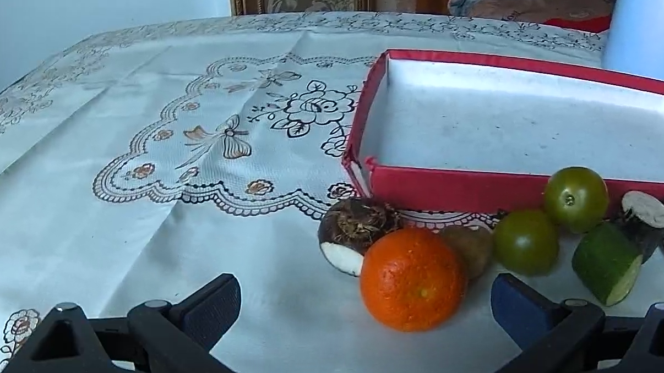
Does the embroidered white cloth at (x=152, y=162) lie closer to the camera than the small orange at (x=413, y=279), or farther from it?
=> farther
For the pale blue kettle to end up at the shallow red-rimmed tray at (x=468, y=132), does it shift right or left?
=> left
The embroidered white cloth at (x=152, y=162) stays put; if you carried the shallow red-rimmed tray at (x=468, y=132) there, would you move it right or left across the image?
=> left
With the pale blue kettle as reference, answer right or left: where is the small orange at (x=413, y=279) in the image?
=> left
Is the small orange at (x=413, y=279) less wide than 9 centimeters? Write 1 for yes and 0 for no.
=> 1
